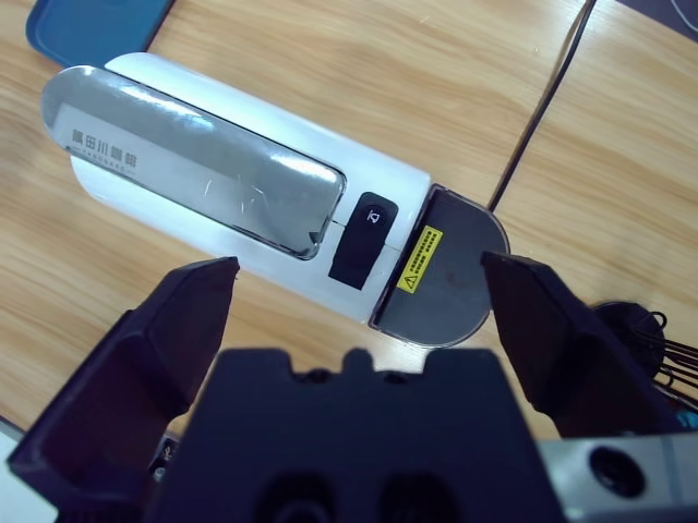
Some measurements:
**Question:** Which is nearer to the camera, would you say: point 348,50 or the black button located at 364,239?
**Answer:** the black button located at 364,239

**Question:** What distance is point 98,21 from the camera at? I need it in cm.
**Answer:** 38.2 centimeters

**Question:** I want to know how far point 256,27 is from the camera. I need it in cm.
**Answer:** 37.2 centimeters

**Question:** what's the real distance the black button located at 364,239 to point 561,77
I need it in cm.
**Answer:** 35.4 centimeters

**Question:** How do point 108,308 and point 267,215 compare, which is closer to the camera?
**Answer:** point 267,215

